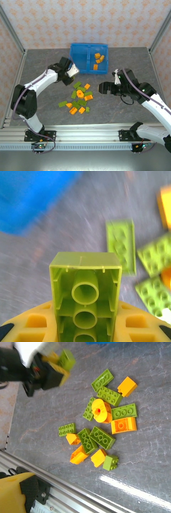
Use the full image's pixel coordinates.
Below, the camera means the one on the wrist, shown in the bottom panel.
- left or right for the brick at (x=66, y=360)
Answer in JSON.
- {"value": "left"}
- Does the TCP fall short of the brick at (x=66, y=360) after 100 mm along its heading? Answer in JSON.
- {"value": true}
